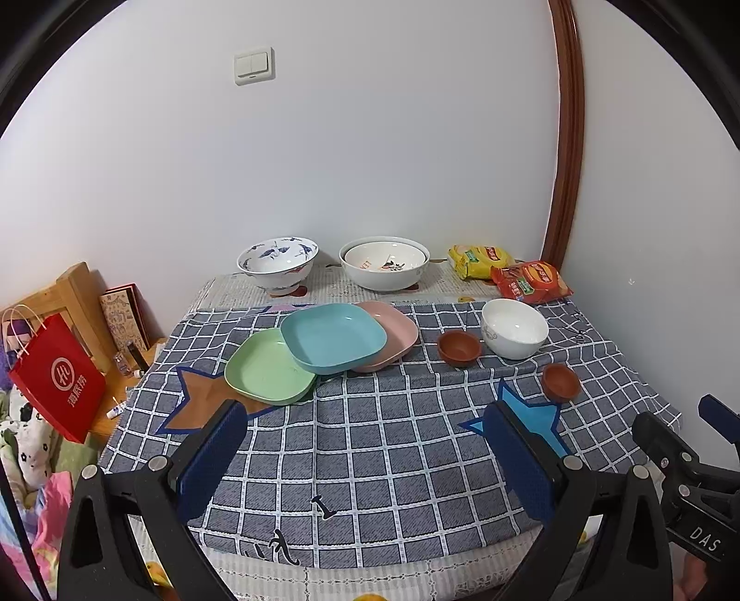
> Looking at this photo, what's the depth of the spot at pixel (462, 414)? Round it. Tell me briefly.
I'd say 14 inches.
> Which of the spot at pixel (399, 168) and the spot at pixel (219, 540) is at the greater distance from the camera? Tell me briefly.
It's the spot at pixel (399, 168).
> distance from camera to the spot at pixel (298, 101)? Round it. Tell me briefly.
Maybe 19 inches.
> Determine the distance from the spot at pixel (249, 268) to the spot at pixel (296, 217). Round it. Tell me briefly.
Around 7 inches, point to point.
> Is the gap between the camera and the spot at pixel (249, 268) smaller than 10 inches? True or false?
False
